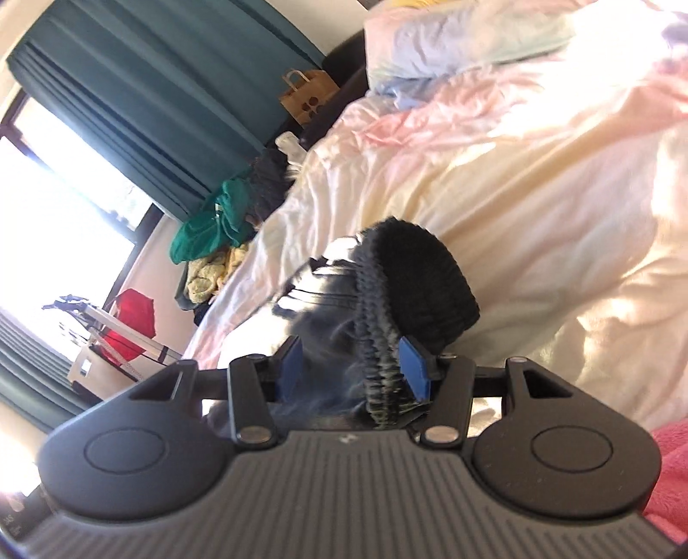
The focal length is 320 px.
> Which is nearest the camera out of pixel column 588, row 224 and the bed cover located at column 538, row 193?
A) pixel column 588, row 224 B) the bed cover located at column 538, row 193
A) pixel column 588, row 224
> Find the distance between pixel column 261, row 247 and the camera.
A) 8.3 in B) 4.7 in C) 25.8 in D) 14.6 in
C) 25.8 in
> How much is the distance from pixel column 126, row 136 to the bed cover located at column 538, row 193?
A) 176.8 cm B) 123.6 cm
A) 176.8 cm
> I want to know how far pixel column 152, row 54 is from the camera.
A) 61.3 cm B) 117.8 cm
B) 117.8 cm
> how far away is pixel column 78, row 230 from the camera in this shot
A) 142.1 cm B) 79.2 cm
A) 142.1 cm
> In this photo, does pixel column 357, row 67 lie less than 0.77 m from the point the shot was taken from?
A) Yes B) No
B) No
